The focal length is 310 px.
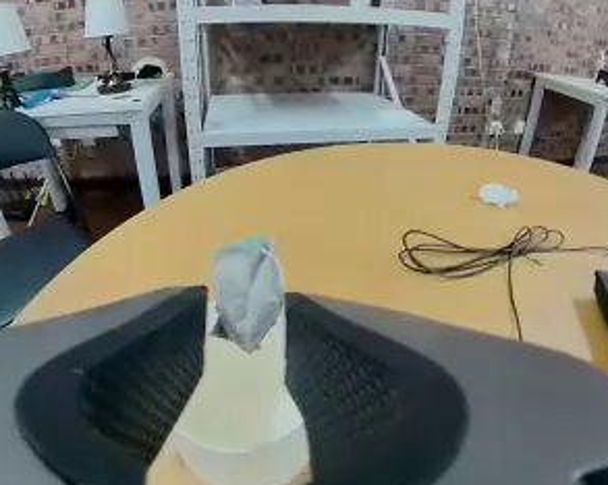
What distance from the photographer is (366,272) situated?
320 millimetres

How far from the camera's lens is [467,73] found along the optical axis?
1.544m

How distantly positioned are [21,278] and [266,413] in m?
0.933

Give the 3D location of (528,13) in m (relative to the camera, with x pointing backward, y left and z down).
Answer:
(-1.362, -1.410, -1.217)

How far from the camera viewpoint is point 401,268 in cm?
32.5

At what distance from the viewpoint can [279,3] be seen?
3.792 feet

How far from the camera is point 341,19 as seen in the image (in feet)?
2.508

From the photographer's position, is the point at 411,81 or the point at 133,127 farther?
the point at 411,81

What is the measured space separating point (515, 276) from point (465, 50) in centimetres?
170.6

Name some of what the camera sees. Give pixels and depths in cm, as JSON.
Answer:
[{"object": "cup", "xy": [241, 411], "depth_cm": 21.0}]

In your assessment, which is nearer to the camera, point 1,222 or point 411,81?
point 1,222

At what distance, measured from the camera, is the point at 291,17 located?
732 millimetres

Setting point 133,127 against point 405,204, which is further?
point 133,127

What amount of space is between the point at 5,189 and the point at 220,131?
1593 mm

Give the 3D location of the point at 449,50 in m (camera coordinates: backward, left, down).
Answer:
(-0.911, -0.529, -0.618)

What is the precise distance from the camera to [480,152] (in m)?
0.574

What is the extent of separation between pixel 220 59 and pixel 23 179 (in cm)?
138.7

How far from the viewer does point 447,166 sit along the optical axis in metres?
0.516
